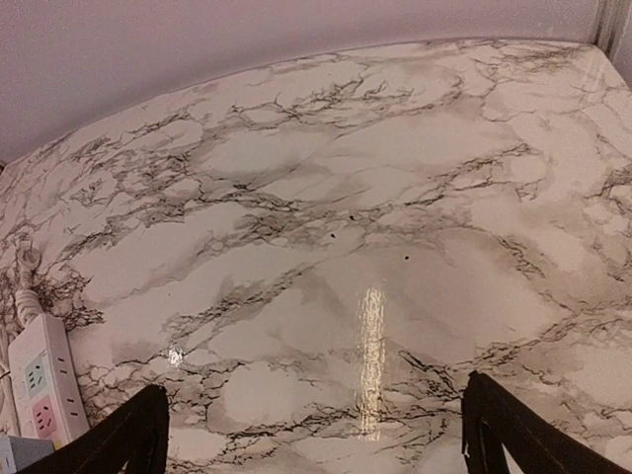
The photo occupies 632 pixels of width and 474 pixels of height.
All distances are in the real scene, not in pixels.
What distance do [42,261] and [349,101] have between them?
40.9 centimetres

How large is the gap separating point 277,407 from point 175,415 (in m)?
0.08

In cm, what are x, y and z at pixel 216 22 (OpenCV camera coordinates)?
(-11.3, -26.5, 35.8)

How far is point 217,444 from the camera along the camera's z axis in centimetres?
19.5

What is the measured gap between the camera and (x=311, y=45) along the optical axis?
0.39 meters

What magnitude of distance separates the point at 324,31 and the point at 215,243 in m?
0.29

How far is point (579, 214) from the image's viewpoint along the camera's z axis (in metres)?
0.20

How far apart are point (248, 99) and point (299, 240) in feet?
0.66

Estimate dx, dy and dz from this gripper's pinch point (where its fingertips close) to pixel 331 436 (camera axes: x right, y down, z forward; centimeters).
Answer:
(1.3, 7.1, 8.9)

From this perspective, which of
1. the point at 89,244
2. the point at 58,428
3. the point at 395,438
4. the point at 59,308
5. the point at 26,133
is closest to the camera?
the point at 395,438

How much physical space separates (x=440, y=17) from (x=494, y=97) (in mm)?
142

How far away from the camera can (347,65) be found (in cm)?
34.8

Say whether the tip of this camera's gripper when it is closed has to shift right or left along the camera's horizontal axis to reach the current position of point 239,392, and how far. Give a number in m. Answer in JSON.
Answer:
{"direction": "left", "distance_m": 0.047}

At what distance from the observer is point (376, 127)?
0.953 ft

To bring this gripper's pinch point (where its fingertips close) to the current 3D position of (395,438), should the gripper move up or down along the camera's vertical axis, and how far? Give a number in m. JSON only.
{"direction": "down", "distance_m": 0.069}

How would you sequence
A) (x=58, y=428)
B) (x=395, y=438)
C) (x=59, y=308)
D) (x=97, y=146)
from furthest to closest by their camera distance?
(x=97, y=146) > (x=59, y=308) > (x=58, y=428) > (x=395, y=438)

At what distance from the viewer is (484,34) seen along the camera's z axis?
1.080ft

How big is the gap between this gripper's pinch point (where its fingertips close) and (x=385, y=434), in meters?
0.11

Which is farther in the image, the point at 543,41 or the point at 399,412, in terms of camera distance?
the point at 543,41

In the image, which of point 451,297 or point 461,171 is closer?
point 451,297

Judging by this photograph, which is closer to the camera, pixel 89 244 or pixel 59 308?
pixel 59 308

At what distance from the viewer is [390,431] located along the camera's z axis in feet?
0.58

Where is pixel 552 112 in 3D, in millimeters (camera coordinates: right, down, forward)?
(230, -115, 249)

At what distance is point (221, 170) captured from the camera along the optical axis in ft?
1.03

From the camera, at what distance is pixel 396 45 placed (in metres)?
0.35

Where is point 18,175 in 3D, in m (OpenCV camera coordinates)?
(-0.572, -0.118, 0.498)
